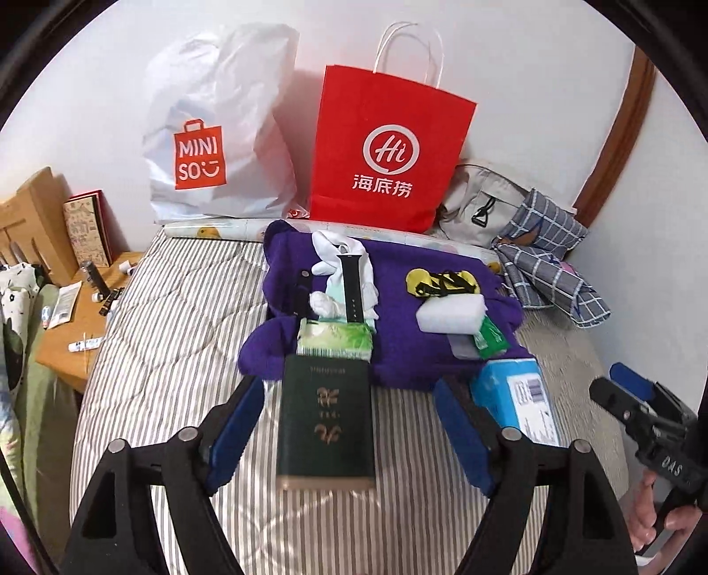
Seen from the camera, the black strap located at [352, 288] lies at a depth of 33.7 cm.
Comparing the red paper bag located at [390, 155] and the green tissue pack located at [334, 341], the smaller distance from the camera belongs to the green tissue pack.
With the striped bed located at [168, 354] set to zero depth, the purple cloth located at [398, 274] sits at 13.8 cm.
Of the white plastic bag located at [221, 133] and the dark green booklet located at [325, 425], the camera is closer to the dark green booklet.
